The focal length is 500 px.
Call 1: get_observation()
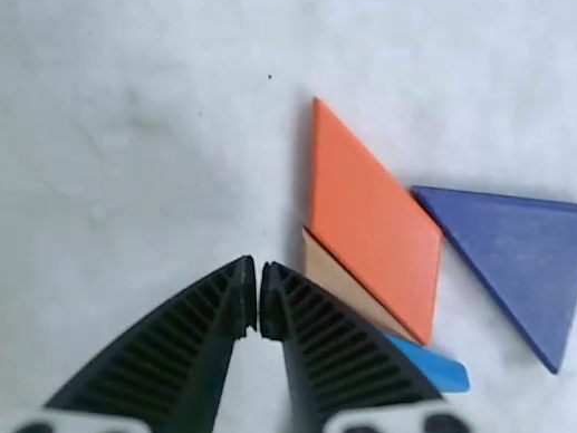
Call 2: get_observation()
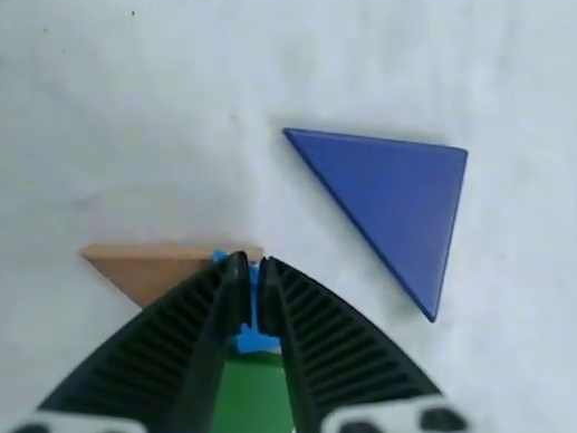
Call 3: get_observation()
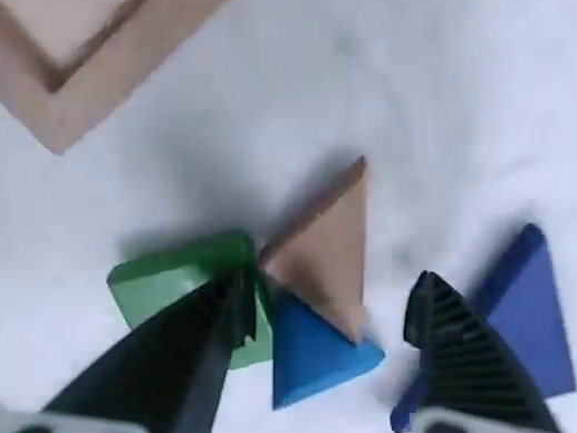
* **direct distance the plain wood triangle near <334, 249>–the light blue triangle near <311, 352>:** 2.6cm.
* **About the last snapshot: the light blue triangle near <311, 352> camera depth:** 12.0cm.
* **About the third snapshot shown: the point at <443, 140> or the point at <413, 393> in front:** The point at <443, 140>.
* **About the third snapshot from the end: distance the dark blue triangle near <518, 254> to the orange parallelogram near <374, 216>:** 3.9cm.
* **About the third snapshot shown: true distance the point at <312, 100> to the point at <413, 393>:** 8.4cm.
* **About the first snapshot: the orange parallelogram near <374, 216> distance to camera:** 13.1cm.
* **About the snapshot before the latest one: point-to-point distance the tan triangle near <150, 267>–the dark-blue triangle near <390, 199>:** 6.7cm.
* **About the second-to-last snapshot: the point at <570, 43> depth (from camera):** 12.7cm.
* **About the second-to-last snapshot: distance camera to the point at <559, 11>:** 12.5cm.
